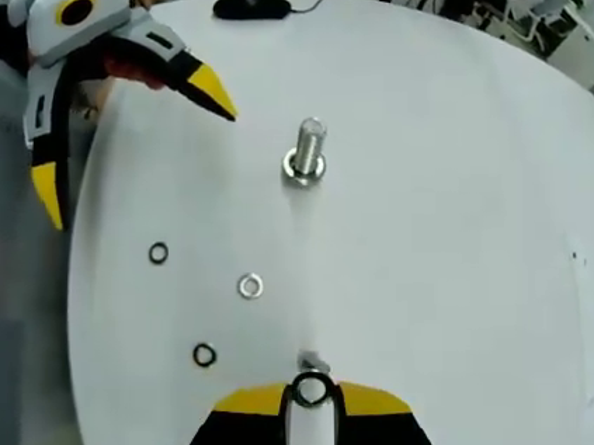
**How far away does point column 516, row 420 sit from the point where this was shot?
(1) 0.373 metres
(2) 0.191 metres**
2

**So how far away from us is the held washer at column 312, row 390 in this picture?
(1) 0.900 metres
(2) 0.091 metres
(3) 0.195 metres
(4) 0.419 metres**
3

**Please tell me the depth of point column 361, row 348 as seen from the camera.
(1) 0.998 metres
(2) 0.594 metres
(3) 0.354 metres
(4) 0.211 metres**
4

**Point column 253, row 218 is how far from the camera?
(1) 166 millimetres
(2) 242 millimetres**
2

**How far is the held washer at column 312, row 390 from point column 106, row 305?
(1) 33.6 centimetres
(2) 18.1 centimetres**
2

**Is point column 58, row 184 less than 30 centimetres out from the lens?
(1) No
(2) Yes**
2

